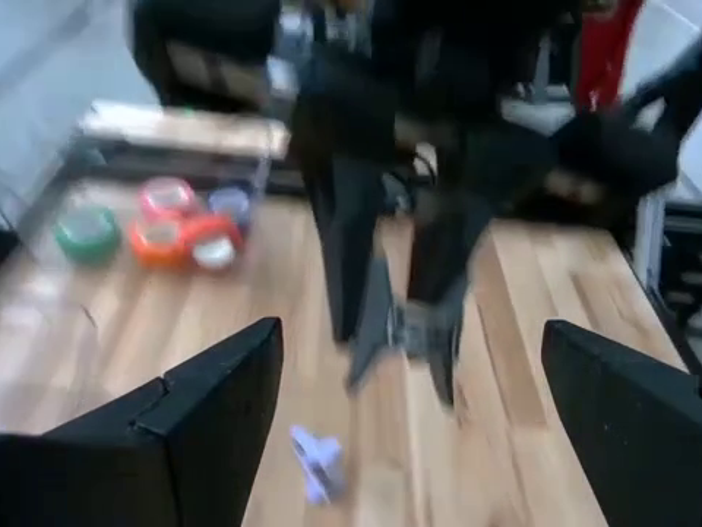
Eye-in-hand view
From this vantage point, how far off is point (619,477)? about 7.8 centimeters
Tell me: point (296,56) or the tape rolls @ (167,227), which is nearer the camera? point (296,56)
Given point (119,95) and point (389,334), return the one closer to the camera. point (389,334)
Does point (604,428) appear deeper in the image than point (56,54)? no
Kindly provide the distance between the tape rolls @ (167,227) and point (544,482). about 45.7 centimeters
Estimate how far from the lens point (544,482) is. about 39.2 centimeters
